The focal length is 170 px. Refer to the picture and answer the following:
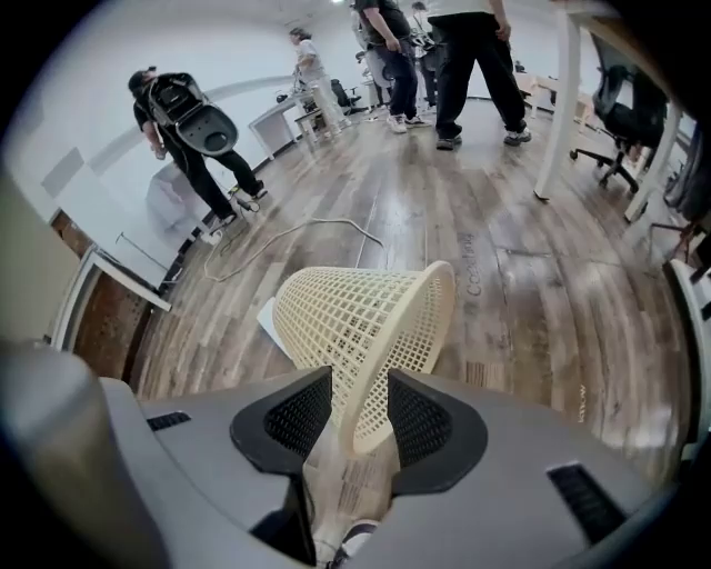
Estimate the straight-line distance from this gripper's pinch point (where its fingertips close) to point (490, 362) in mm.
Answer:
337

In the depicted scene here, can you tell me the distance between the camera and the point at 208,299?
27.57 inches

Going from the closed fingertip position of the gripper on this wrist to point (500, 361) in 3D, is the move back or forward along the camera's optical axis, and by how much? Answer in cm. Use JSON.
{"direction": "forward", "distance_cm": 15.6}

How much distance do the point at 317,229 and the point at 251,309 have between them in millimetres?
409

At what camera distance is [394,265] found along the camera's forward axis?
1.511 feet

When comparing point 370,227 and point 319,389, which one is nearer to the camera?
point 319,389

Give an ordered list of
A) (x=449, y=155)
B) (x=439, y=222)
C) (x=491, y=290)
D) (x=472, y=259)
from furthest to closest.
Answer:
(x=449, y=155), (x=439, y=222), (x=472, y=259), (x=491, y=290)

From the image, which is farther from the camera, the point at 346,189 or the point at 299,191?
the point at 299,191

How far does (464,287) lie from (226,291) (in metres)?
0.930

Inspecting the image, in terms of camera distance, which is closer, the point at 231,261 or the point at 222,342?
the point at 222,342

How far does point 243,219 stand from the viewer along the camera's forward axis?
107.8 cm

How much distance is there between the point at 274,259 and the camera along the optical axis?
65.8 cm

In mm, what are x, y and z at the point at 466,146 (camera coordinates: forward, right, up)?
(756, 685, 888)

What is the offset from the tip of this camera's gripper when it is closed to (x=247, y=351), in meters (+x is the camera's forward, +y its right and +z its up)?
(0.357, -0.349, -0.157)

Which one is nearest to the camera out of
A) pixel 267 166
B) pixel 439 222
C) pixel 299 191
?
pixel 439 222

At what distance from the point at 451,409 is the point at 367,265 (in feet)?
1.480

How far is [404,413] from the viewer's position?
8.2 centimetres

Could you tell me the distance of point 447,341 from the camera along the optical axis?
0.320 m

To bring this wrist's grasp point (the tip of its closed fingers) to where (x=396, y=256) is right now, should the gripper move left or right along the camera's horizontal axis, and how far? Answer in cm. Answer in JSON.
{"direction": "right", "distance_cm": 12.0}

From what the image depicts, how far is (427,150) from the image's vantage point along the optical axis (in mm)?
820

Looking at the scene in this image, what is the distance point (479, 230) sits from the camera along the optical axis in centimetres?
43.1

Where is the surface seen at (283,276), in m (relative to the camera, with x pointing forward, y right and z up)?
(0.584, -0.270, 0.039)

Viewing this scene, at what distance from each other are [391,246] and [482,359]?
1.253 feet

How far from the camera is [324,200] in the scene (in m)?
0.787

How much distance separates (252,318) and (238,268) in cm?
36.8

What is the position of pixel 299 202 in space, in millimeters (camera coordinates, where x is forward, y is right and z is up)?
(874, -333, 483)

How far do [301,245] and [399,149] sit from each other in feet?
3.126
